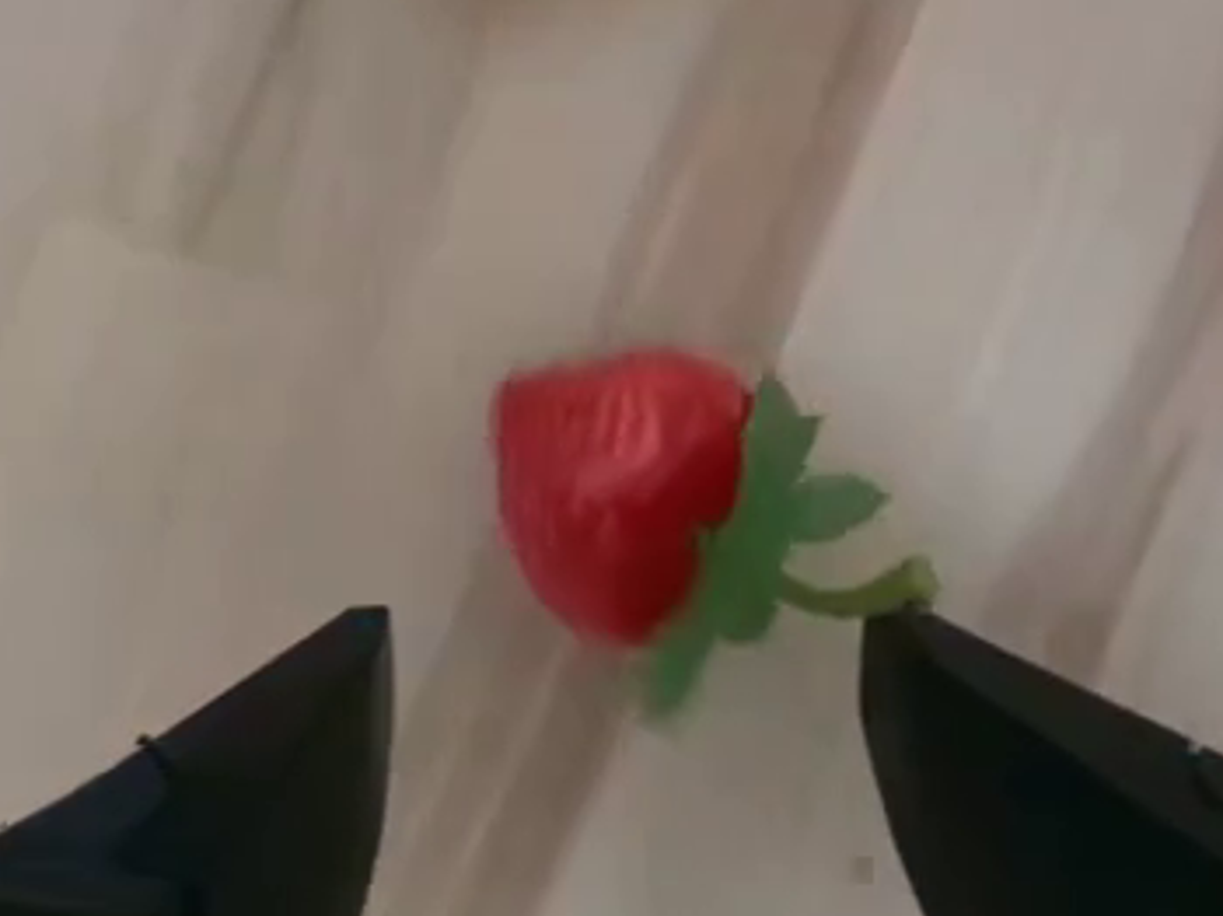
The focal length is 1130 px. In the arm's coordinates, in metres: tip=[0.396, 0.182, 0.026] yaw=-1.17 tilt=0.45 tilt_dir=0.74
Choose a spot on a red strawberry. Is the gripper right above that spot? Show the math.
Red strawberry: pixel (623, 494)
Where the gripper would land: (628, 643)
Offset right in the picture ~ 0.000 m
Offset up in the picture ~ 0.015 m
Picture right, in the arm's axes = (cos(yaw), sin(yaw)) = (cos(-1.17), sin(-1.17)) = (0.390, -0.921)
Picture up, in the arm's axes = (-sin(yaw), cos(yaw)) = (0.921, 0.390)
Move = offset right * picture right + offset up * picture up = 0.000 * (0.390, -0.921) + 0.015 * (0.921, 0.390) = (0.014, 0.006) m
Target = tip + move = (0.396, 0.182) + (0.014, 0.006) = (0.410, 0.188) m
Distance to move = sqrt(0.014**2 + 0.006**2) = 0.015 m
Lined up (within 0.02 m)? 0.015 < 0.02, so yes
